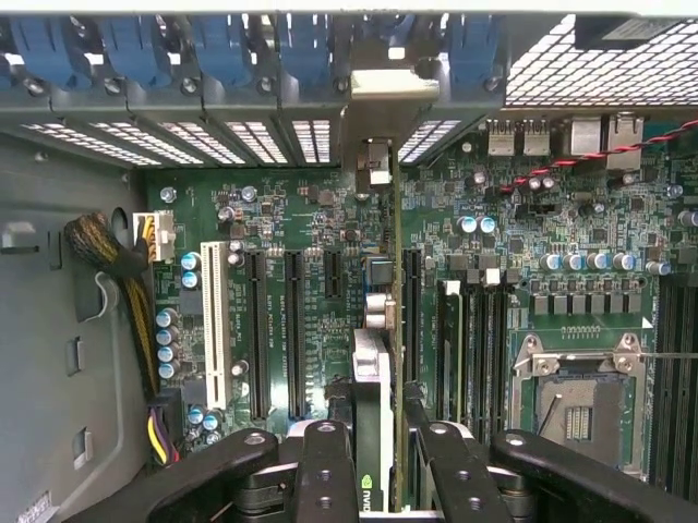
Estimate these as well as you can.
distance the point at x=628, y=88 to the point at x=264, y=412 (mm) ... 224
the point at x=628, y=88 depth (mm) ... 167
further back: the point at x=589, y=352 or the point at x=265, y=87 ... point at x=589, y=352
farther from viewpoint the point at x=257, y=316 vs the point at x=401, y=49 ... point at x=257, y=316
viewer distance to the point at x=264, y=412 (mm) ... 229
